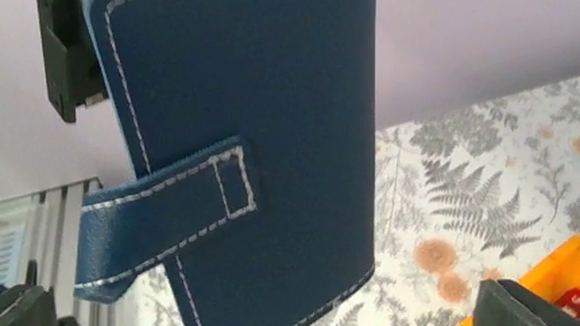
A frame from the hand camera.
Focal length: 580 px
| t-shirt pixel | Not in view |
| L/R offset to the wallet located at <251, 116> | Left: 0.5 cm |
